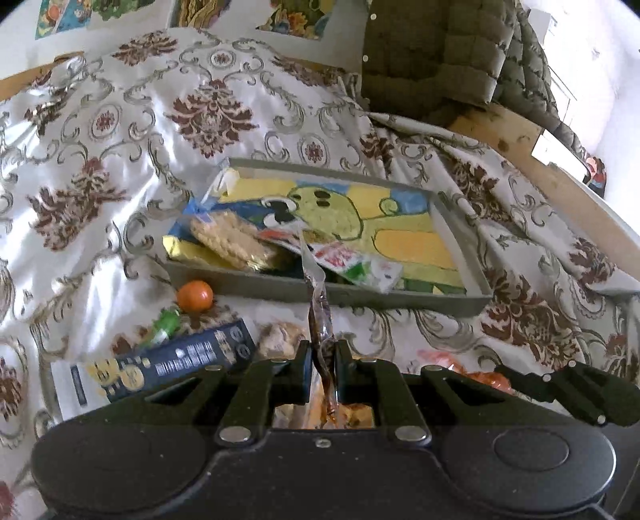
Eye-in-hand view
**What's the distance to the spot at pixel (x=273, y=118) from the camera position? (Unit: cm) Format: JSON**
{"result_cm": 51.9}

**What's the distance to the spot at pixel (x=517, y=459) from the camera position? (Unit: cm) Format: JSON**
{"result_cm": 4.4}

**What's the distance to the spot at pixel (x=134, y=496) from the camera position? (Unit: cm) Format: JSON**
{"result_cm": 3.5}

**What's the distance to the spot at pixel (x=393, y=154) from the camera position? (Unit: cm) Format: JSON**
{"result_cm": 59.3}

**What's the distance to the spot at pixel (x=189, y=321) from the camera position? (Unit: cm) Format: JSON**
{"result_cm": 24.4}

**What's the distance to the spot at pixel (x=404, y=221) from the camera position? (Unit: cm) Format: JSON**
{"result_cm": 44.9}

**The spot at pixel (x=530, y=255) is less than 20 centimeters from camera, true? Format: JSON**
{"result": false}

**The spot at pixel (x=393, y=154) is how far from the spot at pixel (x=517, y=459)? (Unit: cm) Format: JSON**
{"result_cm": 63.4}

